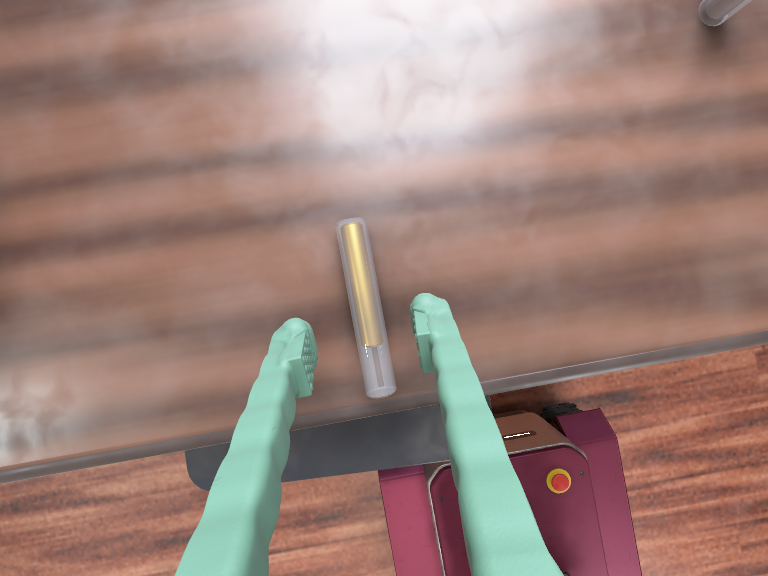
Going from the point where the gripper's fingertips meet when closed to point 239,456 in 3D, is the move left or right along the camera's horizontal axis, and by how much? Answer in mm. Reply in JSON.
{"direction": "left", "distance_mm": 27}

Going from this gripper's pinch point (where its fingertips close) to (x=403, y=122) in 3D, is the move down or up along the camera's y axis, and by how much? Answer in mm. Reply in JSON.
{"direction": "up", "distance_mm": 119}

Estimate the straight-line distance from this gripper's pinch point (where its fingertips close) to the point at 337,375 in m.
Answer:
0.049

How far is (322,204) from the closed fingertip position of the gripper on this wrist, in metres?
0.082

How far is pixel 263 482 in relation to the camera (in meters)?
0.080

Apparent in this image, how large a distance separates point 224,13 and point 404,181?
0.144 m

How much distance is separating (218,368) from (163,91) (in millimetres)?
166

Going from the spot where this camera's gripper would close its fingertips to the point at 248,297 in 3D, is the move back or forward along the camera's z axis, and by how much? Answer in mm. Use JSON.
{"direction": "forward", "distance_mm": 33}

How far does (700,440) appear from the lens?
943 millimetres

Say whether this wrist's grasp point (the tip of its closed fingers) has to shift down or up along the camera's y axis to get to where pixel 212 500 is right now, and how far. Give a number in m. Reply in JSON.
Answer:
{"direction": "down", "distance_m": 0.025}

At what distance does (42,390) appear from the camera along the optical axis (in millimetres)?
205

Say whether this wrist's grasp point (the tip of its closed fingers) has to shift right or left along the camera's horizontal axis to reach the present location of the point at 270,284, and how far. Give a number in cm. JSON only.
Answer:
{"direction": "left", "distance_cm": 5.7}

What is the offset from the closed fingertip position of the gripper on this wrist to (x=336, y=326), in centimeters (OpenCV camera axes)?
(-1.8, 0.2, 3.4)

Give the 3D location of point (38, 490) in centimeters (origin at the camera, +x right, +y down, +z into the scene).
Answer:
(-93.6, 54.8, 93.3)

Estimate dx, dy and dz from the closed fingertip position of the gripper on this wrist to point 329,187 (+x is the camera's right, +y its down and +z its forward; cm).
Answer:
(-2.2, -8.1, 3.2)

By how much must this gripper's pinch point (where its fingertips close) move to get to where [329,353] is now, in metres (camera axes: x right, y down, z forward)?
(-0.022, 0.018, 0.034)

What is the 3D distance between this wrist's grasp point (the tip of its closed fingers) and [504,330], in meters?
0.089

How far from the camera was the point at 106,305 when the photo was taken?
0.670ft

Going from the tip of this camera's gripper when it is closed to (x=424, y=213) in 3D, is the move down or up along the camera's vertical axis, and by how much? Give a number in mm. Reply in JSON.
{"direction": "up", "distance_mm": 66}

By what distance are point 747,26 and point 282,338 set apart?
0.320 metres
